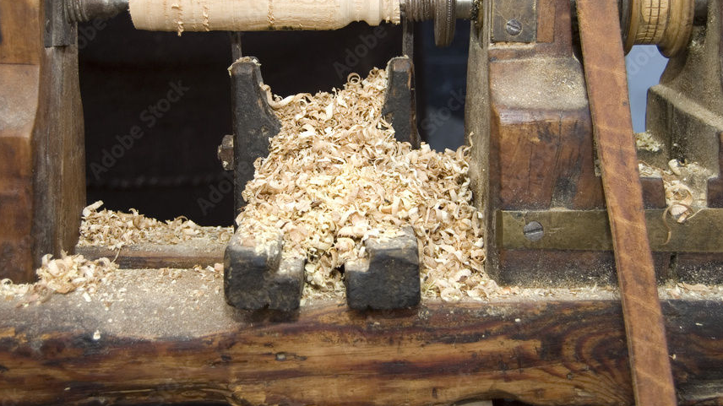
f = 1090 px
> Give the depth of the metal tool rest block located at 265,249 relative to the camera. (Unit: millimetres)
About 806 millimeters.
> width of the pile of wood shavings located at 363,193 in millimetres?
About 194 millimeters.
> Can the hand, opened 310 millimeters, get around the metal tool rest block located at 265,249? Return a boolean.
True
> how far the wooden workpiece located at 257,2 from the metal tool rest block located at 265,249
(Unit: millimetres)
About 223 millimeters.
